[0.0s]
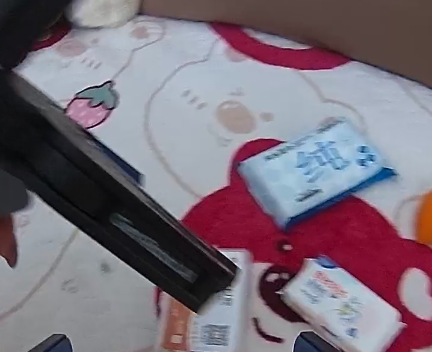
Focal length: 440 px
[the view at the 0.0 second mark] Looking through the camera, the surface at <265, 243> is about 358 mm away.
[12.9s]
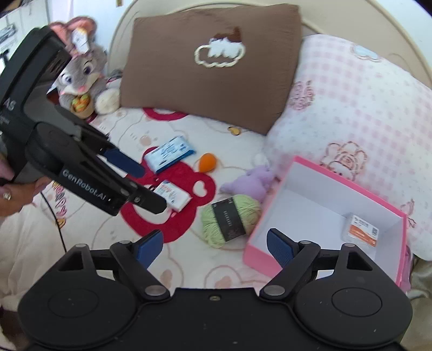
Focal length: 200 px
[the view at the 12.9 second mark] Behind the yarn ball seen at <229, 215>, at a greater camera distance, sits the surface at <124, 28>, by 350 mm.
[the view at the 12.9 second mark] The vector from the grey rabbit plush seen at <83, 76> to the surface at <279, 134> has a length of 645 mm.
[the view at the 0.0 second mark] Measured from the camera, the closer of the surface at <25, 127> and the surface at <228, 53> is the surface at <25, 127>.
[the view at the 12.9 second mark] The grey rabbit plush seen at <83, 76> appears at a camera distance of 496 mm.
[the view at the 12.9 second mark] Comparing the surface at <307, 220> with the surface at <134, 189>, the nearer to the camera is the surface at <134, 189>.
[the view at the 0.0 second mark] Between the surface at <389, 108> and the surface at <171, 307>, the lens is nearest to the surface at <171, 307>.
